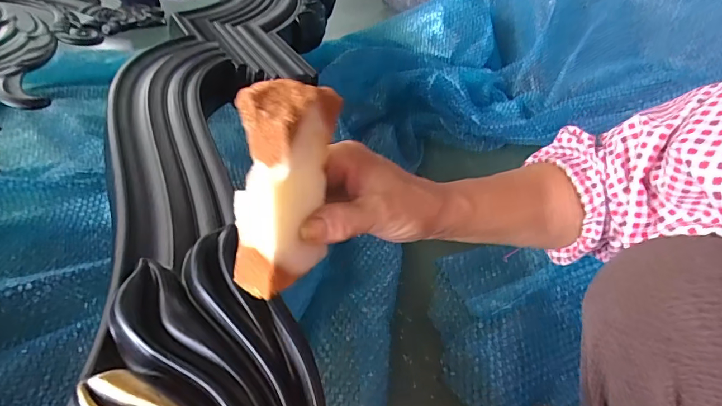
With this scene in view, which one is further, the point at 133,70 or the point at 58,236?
the point at 58,236

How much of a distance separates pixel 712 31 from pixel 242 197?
1.448 meters

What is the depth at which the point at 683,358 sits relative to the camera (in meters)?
0.229

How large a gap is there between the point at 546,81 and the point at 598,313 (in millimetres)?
1148

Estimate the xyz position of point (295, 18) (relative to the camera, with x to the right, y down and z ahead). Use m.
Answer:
(-0.129, -0.361, 0.854)

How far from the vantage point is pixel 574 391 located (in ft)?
1.898

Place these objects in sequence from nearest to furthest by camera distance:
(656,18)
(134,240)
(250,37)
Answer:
1. (134,240)
2. (250,37)
3. (656,18)

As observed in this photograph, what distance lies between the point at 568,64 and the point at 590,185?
1.137 m

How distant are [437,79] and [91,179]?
0.800 m

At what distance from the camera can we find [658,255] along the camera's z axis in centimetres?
26.9

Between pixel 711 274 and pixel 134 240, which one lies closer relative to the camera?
pixel 711 274

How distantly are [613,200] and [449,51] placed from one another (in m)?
1.064

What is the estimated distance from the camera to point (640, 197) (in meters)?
0.297

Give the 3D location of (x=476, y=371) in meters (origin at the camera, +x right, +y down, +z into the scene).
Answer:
(0.156, 0.227, 0.588)

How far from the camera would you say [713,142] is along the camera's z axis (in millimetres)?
236

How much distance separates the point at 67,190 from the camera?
2.465ft

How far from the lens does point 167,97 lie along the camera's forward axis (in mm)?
518

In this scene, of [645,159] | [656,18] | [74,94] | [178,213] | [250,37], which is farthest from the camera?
[656,18]

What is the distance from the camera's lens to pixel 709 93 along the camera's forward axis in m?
0.289

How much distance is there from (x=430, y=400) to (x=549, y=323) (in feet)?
0.676

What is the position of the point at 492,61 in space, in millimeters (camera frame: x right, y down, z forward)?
(397, -429, 1321)

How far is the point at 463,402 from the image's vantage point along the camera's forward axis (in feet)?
1.869
